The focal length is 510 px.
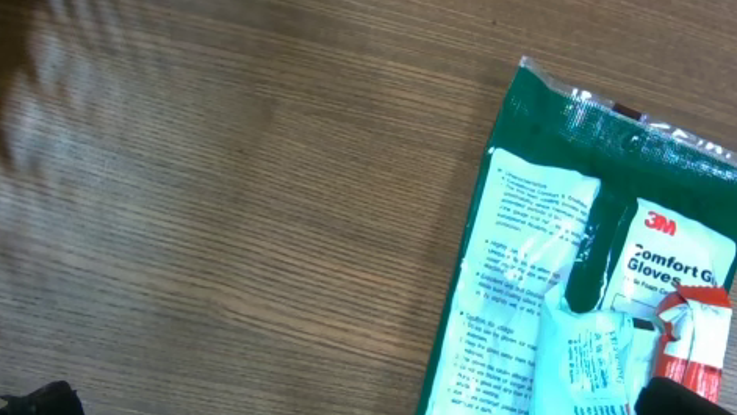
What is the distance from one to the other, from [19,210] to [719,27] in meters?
0.364

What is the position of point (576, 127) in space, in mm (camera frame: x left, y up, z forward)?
(-100, 38, 244)

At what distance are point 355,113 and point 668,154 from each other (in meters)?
0.155

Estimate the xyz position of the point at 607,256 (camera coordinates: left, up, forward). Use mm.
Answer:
(-109, -22, 229)

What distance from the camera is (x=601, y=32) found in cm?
27.2

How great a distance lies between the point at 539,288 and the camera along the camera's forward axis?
0.729 ft

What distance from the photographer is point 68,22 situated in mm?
234

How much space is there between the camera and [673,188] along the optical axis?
24.5cm

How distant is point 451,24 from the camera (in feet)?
0.854

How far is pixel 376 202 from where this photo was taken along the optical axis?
0.778ft

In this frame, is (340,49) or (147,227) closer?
(147,227)

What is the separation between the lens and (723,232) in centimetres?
24.3

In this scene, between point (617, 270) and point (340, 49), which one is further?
point (340, 49)

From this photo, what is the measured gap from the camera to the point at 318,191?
23.4 cm

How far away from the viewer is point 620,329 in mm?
199

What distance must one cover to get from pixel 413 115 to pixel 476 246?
0.071 m

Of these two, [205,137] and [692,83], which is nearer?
[205,137]

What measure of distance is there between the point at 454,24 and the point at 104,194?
18.5cm

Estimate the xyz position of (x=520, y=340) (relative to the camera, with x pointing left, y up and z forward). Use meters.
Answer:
(-0.066, -0.057, 0.216)

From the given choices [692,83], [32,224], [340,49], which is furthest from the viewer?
[692,83]

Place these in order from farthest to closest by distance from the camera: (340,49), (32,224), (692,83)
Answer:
(692,83), (340,49), (32,224)

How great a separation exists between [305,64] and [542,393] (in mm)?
180

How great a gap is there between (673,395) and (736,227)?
21.8cm
